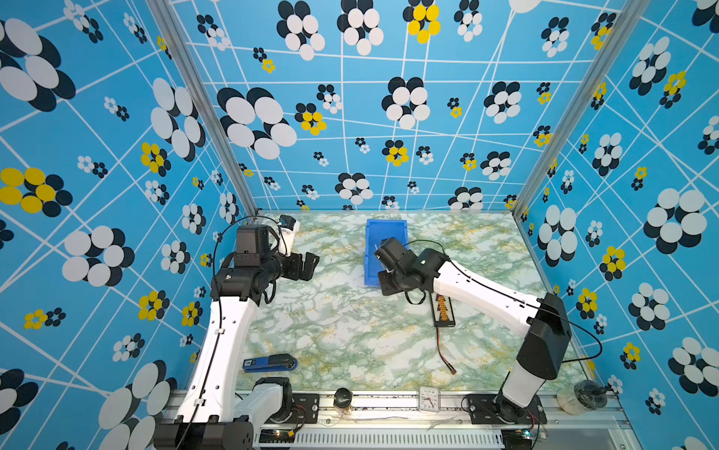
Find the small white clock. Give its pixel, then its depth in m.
(429, 397), 0.755 m
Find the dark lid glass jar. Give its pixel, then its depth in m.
(343, 397), 0.678 m
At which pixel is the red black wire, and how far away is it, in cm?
(450, 367), 81.6 cm
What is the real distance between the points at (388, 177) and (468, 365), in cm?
73.4
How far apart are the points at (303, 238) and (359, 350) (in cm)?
50.4
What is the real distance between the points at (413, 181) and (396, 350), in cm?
66.1
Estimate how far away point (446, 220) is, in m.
1.194
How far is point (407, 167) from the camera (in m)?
1.096
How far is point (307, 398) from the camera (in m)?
0.762
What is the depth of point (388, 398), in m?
0.782
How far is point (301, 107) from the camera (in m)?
0.913
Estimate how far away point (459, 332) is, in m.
0.890
